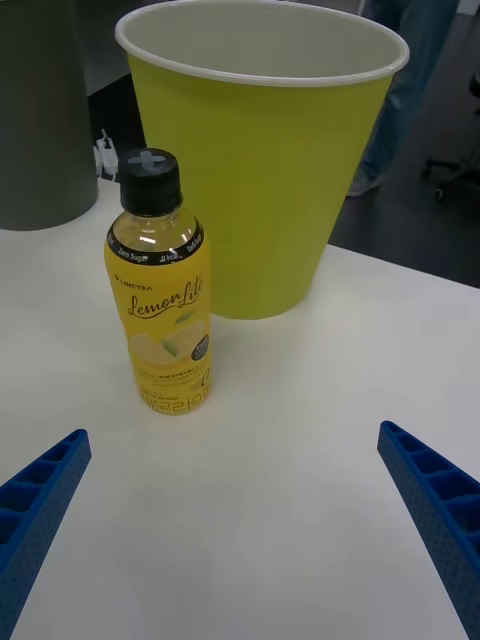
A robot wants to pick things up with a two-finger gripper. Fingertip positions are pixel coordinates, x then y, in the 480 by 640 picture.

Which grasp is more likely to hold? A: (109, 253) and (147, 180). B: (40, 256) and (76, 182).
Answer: A

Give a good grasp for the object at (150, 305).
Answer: [[78, 233], [230, 221]]

